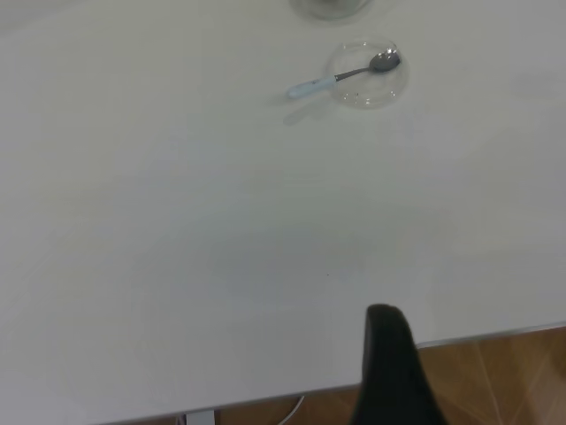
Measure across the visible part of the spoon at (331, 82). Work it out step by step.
Real span ≈ 12.5 cm
Edge pixels: (292, 98), (399, 55)
Span in the image = √((399 - 292)² + (98 - 55)²) = 115 px
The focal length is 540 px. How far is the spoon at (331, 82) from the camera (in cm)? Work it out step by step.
Distance from the camera = focal length · real span / span in the image = 540 · 12.5 / 115 = 58.7 cm
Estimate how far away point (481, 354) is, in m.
1.259
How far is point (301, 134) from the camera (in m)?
0.552
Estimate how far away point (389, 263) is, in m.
0.485
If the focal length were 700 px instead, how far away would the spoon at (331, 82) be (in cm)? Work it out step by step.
Distance from the camera = focal length · real span / span in the image = 700 · 12.5 / 115 = 76.1 cm
